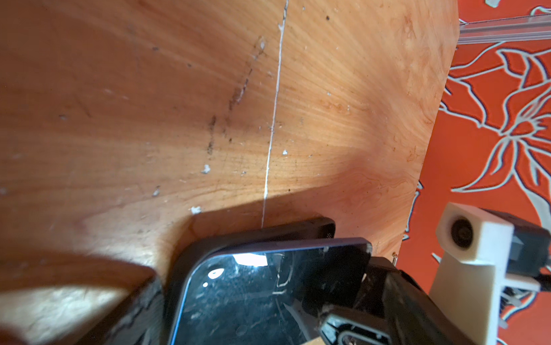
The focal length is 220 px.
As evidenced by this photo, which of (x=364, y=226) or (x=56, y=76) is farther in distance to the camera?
(x=364, y=226)

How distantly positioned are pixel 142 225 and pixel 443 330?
10.4 cm

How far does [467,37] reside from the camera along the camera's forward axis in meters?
0.544

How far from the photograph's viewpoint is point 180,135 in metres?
0.088

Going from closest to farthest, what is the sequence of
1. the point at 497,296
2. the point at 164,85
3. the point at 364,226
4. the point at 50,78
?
the point at 50,78
the point at 164,85
the point at 497,296
the point at 364,226

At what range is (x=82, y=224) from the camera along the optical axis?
0.072 metres

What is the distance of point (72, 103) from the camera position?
0.202 feet

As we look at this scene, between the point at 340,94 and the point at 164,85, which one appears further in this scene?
the point at 340,94

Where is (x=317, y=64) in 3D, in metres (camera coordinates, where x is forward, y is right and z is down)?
(0.143, 0.027, -0.065)

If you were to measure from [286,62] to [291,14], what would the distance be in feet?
0.073

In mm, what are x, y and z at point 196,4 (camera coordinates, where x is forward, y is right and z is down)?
(79, -29, -58)

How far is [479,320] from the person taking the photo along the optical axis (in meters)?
0.146

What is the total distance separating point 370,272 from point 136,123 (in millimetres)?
200

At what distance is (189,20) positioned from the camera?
79 mm

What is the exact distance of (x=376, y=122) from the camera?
0.247 metres

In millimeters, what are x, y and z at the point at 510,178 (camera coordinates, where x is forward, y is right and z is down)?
(518, 524, 12)

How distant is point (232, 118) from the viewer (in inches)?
4.12

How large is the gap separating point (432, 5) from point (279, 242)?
1.196 ft

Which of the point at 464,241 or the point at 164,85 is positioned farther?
the point at 464,241

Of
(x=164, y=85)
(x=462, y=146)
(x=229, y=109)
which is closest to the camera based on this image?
(x=164, y=85)

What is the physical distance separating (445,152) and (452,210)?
0.527 meters

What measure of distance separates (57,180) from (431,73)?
19.48 inches

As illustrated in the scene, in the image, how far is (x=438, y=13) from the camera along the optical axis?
32.9cm
